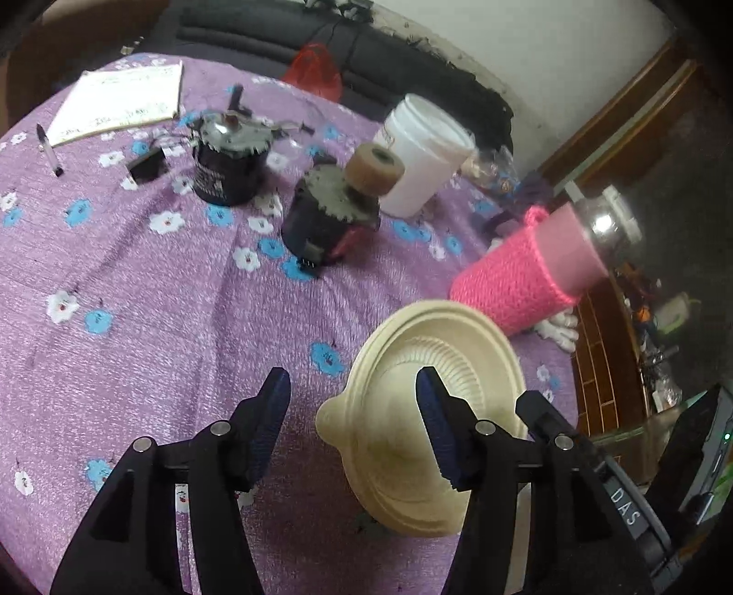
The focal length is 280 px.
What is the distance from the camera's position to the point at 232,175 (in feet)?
0.56

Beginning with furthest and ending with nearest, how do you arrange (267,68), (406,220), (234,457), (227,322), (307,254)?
(267,68) > (406,220) > (307,254) > (227,322) > (234,457)

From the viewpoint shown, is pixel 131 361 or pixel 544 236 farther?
pixel 544 236

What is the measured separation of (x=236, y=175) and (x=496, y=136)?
1.30m

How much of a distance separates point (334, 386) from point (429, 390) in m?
0.08

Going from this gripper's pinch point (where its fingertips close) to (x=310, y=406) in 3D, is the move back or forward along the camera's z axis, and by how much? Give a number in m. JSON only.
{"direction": "forward", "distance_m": 0.026}

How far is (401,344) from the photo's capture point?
0.18 metres

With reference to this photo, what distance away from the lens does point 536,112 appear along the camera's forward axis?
3.368 feet

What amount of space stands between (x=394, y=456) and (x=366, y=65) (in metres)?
1.25

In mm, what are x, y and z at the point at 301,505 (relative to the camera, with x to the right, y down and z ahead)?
(-28, 116, 126)

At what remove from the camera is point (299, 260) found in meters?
0.19

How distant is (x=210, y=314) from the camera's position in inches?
6.04

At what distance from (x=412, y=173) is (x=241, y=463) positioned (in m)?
0.24

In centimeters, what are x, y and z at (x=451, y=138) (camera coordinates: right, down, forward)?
(8.7, -14.1, 20.7)

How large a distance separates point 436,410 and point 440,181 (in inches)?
8.65

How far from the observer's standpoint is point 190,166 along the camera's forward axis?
7.59 inches

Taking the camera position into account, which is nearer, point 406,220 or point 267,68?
point 406,220

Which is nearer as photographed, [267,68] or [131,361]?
[131,361]

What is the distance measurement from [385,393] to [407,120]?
216mm

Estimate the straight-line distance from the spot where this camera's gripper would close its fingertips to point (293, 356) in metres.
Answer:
0.05

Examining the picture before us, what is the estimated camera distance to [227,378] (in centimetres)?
14.2

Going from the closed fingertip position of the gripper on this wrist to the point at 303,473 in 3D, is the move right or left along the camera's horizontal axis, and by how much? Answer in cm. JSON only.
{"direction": "left", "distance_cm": 2.7}

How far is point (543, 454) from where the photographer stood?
6.4 centimetres

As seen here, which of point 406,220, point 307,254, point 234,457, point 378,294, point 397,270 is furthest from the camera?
point 406,220

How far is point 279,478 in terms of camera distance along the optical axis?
0.423 ft

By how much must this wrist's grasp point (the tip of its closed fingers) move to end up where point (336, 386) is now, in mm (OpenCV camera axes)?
(-9, 19, 39)

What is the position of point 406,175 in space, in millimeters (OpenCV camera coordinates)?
(49, -111, 233)
